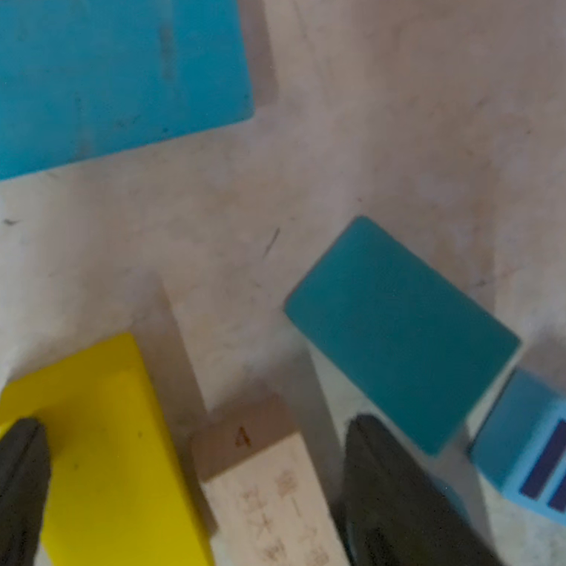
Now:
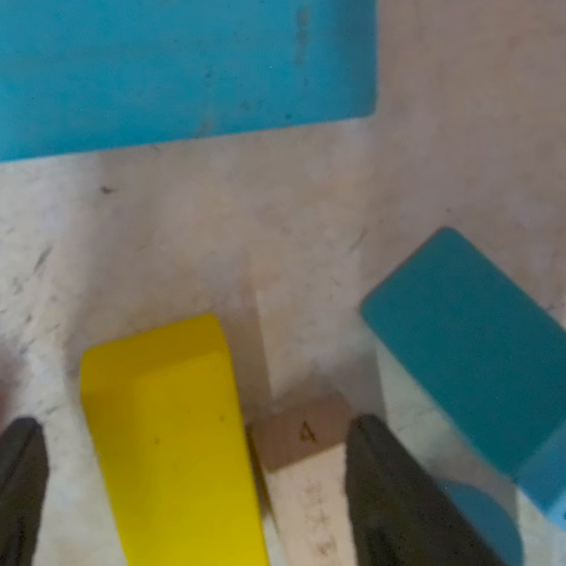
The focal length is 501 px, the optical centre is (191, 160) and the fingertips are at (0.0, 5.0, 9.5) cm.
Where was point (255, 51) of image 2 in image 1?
[122, 71]
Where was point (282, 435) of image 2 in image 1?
[218, 443]
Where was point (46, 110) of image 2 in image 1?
out of view
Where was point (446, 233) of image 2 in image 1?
[360, 222]
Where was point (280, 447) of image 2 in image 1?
[215, 456]
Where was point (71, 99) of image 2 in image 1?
out of view
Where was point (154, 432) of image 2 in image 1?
[72, 457]
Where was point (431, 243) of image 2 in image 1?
[347, 234]
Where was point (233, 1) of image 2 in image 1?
[92, 27]
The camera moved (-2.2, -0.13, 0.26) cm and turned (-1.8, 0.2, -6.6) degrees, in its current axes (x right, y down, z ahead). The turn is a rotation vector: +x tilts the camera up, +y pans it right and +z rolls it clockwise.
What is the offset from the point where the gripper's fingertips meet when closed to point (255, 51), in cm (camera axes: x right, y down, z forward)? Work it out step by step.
In image 1: (122, 71)
Lens distortion: small
With the camera's turn undone = (122, 71) rotated by (1.8, -0.2, 6.6) degrees = (131, 47)
Parallax in x = 131 - 255 = -124 px
Pixels from centre = 131 - 191 = -60 px
Depth = (focal length * move right - pixels from centre * move ahead) / parallax = (501 * (-2.2) - (-60) * 0.26) / (-124) = (-1102.2 - (-15.6)) / (-124) = -1086.6 / (-124) = 8.8 cm
Right of the camera = (x - centre x) * depth / focal length = (255 - 191) * 8.8 / 501 = 1.1 cm
Down from the camera = (y - centre y) * depth / focal length = (51 - 160) * 8.8 / 501 = -1.9 cm
Offset = (right, down, depth) - fingertips = (1.1, -1.9, 8.8) - (0.0, 5.0, 9.5) = (1.1, -6.9, -0.7) cm
Between the fingers? no
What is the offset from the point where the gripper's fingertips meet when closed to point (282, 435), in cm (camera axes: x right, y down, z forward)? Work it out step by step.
In image 1: (218, 443)
Lens distortion: small
With the camera's turn undone = (218, 443) rotated by (1.8, -0.2, 6.6) degrees = (185, 424)
Parallax in x = 185 - 282 = -97 px
Pixels from centre = 185 - 191 = -6 px
Depth = (focal length * move right - pixels from centre * move ahead) / parallax = (501 * (-2.2) - (-6) * 0.26) / (-97) = (-1102.2 - (-1.56)) / (-97) = -1100.64 / (-97) = 11.3 cm
Right of the camera ~ 2.0 cm
Down from the camera ~ 5.8 cm
Offset = (right, down, depth) - fingertips = (2.0, 5.8, 11.3) - (0.0, 5.0, 9.5) = (2.0, 0.8, 1.8) cm
Between the fingers? maybe
